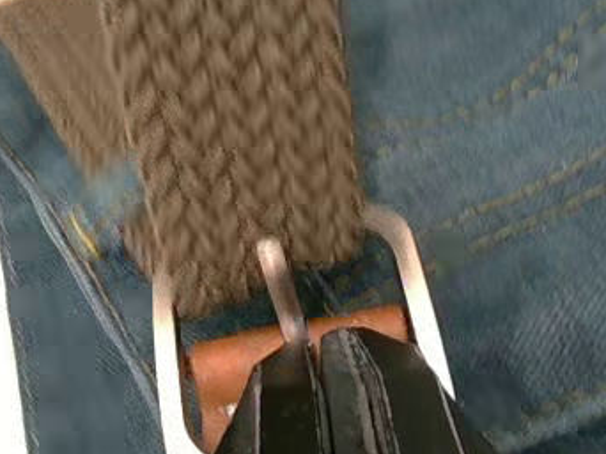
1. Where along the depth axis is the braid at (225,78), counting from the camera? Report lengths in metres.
Around 0.093 metres
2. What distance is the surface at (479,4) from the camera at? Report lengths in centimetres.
Around 13.7 centimetres
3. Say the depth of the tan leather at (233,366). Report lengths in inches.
Around 3.6 inches
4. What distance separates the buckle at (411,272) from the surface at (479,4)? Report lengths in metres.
Around 0.067 metres
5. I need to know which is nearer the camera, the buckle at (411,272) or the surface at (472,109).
The buckle at (411,272)
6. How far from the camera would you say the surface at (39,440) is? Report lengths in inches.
Around 5.0 inches
